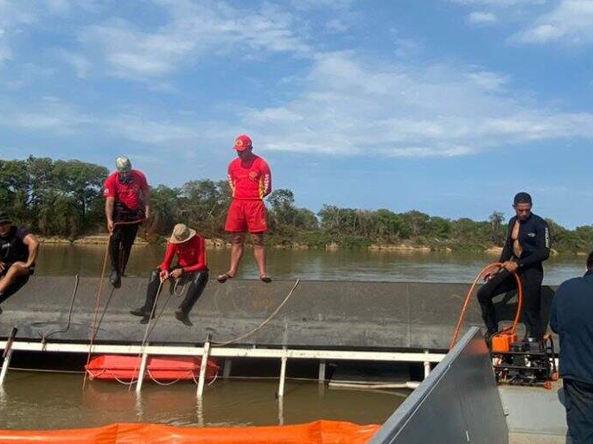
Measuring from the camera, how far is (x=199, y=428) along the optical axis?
22.7 feet

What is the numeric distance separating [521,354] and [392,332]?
258 centimetres

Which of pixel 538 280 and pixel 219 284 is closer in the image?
pixel 538 280

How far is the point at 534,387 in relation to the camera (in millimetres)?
6014

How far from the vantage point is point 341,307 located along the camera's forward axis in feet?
29.5

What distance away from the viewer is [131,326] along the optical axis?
9.44m

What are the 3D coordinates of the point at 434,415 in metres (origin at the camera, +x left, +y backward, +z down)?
(-0.54, -2.73, 0.75)

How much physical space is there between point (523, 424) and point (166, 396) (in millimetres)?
4512

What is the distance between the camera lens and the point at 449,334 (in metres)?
8.51

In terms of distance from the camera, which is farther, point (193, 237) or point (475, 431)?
point (193, 237)

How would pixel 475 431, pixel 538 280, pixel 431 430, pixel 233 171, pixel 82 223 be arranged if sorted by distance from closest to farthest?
pixel 431 430 < pixel 475 431 < pixel 538 280 < pixel 233 171 < pixel 82 223

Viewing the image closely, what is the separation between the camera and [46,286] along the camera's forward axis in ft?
33.0

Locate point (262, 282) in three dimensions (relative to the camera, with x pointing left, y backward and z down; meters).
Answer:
(0.44, -9.49, 0.80)

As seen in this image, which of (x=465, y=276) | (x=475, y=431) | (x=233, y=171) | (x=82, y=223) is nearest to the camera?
(x=475, y=431)

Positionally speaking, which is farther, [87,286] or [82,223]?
[82,223]

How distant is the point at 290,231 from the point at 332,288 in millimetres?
50465

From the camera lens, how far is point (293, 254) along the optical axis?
134 ft

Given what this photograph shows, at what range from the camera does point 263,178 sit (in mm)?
9315

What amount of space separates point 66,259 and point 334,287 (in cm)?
2494

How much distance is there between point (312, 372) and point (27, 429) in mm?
3687

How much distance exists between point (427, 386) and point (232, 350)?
6.31 metres

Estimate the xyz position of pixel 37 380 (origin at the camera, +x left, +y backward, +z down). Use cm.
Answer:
(337, -958, 208)

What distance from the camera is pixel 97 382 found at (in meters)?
9.30
